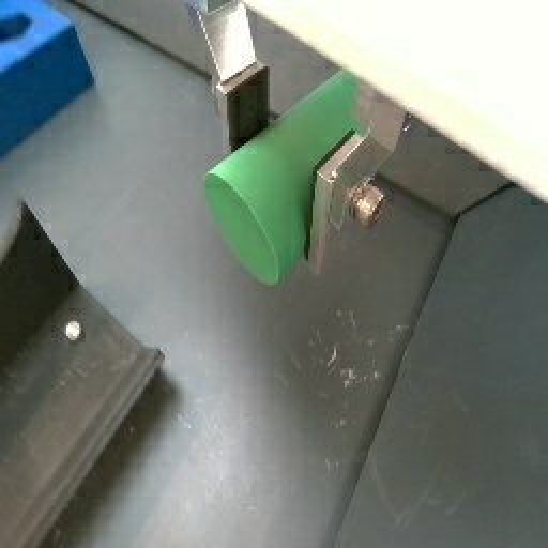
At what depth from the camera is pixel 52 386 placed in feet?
0.716

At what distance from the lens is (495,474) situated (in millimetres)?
149

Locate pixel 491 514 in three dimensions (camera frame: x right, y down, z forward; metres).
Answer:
(0.095, 0.077, 0.141)

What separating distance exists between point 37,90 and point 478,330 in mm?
409

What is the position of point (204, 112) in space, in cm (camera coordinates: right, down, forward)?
(-6.5, -12.5, 34.4)

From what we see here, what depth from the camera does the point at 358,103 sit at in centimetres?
10.2

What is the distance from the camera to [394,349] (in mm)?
232

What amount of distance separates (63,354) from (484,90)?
25.4cm

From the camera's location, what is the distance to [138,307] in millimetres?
250

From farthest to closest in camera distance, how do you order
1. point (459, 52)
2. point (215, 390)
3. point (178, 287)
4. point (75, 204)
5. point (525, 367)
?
point (75, 204) > point (178, 287) > point (215, 390) > point (525, 367) > point (459, 52)

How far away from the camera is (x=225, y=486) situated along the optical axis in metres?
0.198

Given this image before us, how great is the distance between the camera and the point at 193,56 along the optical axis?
14.46 inches

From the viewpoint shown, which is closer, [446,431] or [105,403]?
[446,431]

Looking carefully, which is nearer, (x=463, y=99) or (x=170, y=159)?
(x=463, y=99)

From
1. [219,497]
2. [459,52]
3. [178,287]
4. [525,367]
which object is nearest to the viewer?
[459,52]

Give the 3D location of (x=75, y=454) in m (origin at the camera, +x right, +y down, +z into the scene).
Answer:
(-0.107, 0.076, 0.184)

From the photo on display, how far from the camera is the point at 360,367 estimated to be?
0.746 feet

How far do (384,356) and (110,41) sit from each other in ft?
1.355

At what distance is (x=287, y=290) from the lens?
0.832 ft

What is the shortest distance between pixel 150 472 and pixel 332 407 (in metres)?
0.117

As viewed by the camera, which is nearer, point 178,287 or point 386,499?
point 386,499

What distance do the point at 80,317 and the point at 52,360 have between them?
0.089ft

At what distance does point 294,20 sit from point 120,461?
0.206m
